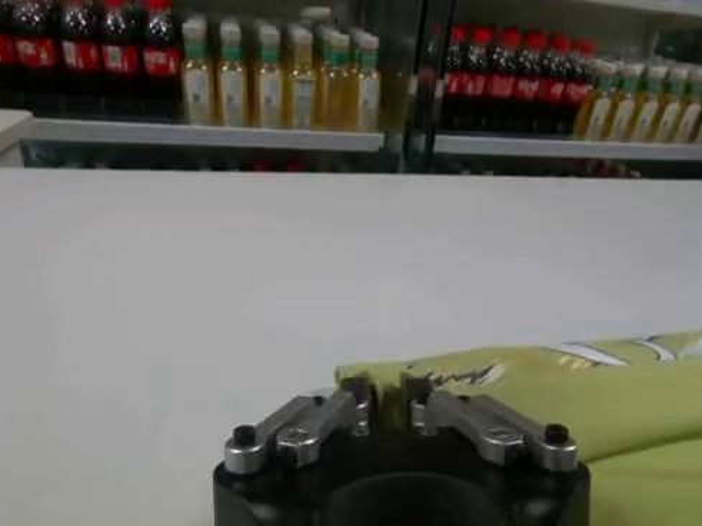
(1) Which is the more faraway one, the spot at pixel <696, 355> or the spot at pixel <406, 105>?
Solution: the spot at pixel <406, 105>
(2) Can you see the shirt?
Solution: yes
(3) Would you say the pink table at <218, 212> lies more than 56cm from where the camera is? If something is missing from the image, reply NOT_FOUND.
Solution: NOT_FOUND
(4) Quick one: depth of the spot at pixel <622, 338>, in centimeters?
Solution: 32.7cm
